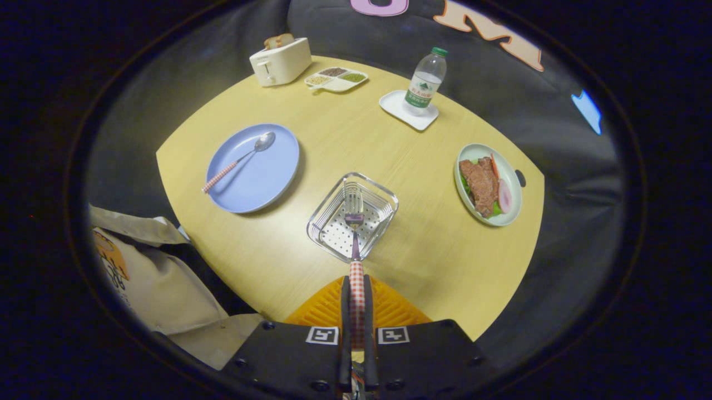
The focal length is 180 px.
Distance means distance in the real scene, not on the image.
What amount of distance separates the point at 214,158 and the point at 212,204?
119 millimetres

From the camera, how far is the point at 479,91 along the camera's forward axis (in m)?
0.368

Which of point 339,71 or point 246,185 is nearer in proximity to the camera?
point 246,185

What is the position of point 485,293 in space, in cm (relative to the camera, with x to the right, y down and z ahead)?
(27.8, 21.8, 28.5)

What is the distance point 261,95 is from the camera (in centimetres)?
39.6

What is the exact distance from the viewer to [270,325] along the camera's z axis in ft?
0.206

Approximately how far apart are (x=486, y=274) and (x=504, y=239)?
10.4cm

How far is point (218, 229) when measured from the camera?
0.295 m

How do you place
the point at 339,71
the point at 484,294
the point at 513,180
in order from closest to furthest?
the point at 484,294
the point at 513,180
the point at 339,71

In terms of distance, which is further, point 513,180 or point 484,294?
point 513,180

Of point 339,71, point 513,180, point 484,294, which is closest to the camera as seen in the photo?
point 484,294

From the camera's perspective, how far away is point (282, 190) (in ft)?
0.949

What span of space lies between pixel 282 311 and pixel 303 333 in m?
0.284

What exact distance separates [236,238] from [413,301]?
1.186 feet

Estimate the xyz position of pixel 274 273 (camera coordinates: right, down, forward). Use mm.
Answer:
(-153, 136, 283)

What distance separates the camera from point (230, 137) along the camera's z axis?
0.302 meters

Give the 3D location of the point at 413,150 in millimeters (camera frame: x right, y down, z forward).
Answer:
(115, -139, 362)

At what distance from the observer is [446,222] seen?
32.4 cm

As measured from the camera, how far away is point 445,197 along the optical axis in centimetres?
33.8

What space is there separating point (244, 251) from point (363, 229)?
0.234 m

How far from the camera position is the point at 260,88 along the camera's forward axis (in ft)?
1.335

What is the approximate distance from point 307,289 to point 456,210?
0.330 meters
